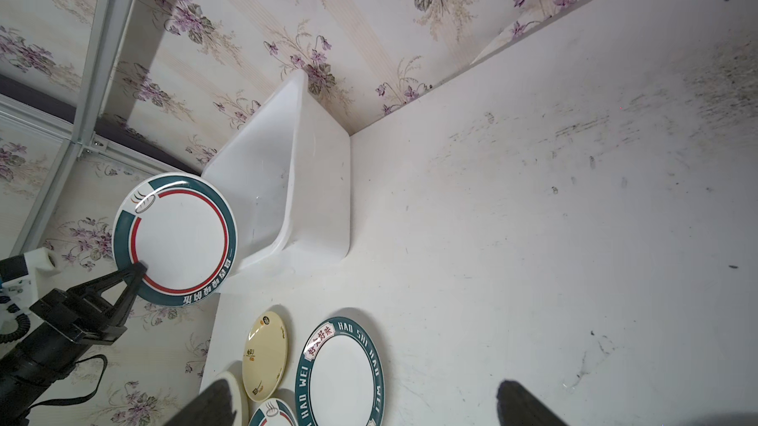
Q: Is the patterned plate @ (174, 221) leftward or rightward of the gripper?
A: right B: left
A: B
Q: What's the distance to the patterned plate @ (174, 221) from the camera position?
A: 19 centimeters B: 194 centimeters C: 41 centimeters D: 90 centimeters
A: C
